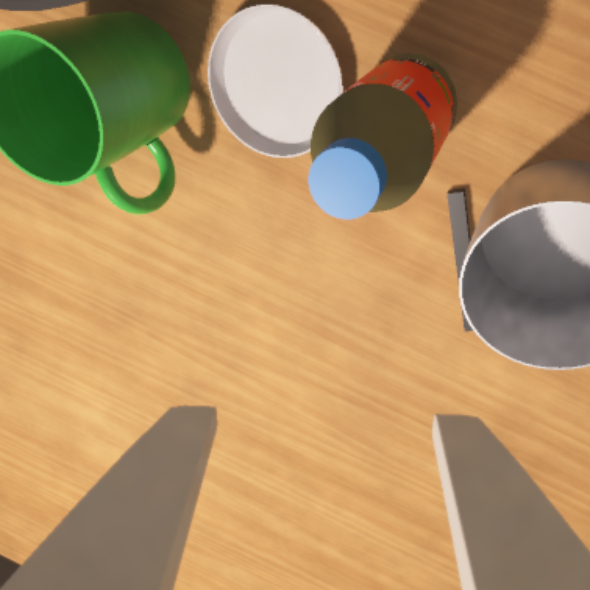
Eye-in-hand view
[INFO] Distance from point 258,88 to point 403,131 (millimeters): 146
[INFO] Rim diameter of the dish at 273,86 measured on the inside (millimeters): 81
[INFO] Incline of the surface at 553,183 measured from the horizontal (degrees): 88
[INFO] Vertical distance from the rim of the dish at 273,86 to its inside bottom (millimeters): 11
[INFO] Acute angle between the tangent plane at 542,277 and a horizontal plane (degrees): 0
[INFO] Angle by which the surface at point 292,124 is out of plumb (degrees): 90
